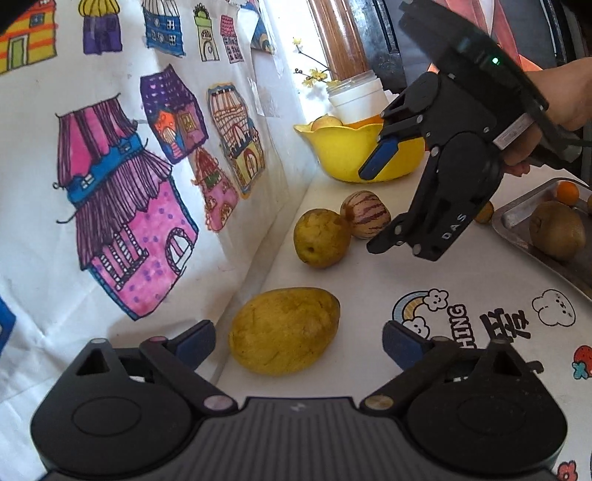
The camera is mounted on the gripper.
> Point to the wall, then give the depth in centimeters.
(111, 185), 10.7 centimeters
